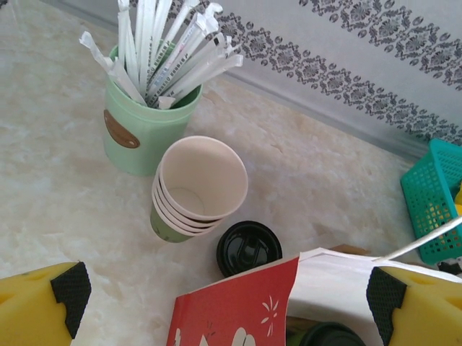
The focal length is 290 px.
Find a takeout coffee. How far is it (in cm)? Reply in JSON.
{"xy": [328, 335], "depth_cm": 28.3}
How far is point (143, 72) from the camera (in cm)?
33.1
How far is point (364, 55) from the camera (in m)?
0.52
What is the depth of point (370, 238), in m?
0.53
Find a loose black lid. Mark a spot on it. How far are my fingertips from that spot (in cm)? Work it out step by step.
Where the fingertips would meet: at (228, 278), depth ~ 9.4 cm
Loose black lid: at (248, 249), depth ~ 40.5 cm
Ahead = object depth - fingertip depth = 40.5 - 9.4 = 31.1 cm
Right of the fingertips ~ 3.1 cm
Down from the fingertips ~ 7.1 cm
Straight-line distance = sqrt(ahead**2 + right**2 + down**2) = sqrt(31.1**2 + 3.1**2 + 7.1**2) = 32.1 cm
